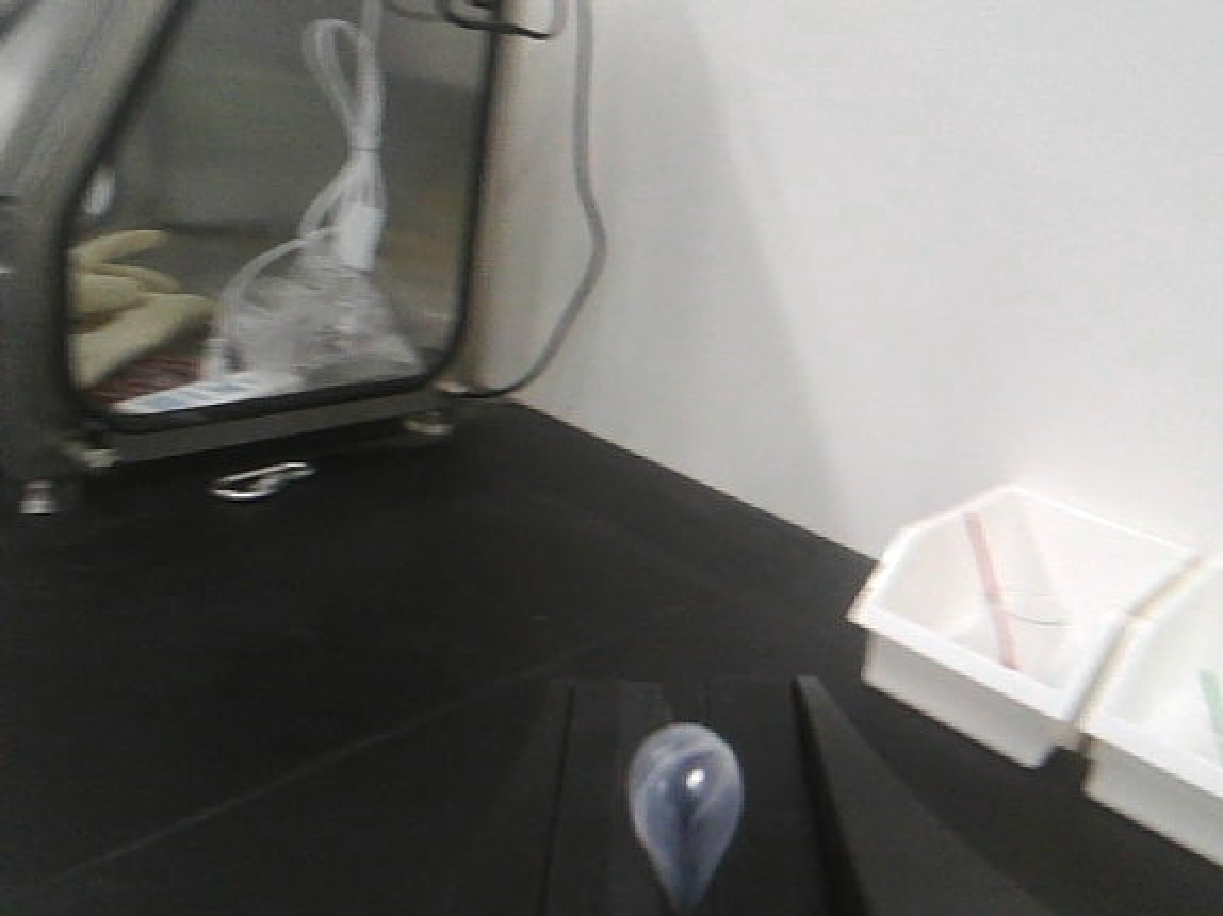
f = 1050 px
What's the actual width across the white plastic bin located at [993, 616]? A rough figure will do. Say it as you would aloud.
sixteen centimetres
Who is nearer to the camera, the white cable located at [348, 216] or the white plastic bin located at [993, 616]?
the white plastic bin
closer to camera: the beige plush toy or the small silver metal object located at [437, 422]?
the beige plush toy
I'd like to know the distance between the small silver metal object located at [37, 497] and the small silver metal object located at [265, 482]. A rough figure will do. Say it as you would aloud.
seventeen centimetres
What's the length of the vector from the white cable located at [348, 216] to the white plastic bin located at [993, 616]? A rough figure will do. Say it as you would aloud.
sixty-four centimetres
